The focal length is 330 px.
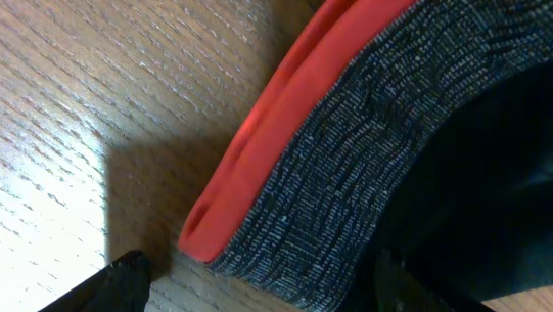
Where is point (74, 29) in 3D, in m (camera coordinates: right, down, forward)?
(-0.052, -0.033, 0.083)

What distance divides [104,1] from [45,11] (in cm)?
1.5

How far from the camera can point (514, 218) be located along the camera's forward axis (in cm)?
11.5

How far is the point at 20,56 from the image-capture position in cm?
8.1

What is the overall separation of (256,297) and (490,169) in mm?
87

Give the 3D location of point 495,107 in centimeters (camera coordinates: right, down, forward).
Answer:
(6.8, -1.5, 10.5)

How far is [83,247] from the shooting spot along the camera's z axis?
0.09 m

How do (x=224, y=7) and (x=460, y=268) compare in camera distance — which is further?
(x=460, y=268)

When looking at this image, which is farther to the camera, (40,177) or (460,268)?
(460,268)

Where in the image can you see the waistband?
(271, 119)

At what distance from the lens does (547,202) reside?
116mm

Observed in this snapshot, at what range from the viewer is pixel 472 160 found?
0.11 m

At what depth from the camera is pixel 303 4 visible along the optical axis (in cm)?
9.4

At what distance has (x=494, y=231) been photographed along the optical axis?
0.11m

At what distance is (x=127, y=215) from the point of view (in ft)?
0.31

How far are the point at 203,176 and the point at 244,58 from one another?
0.04 meters
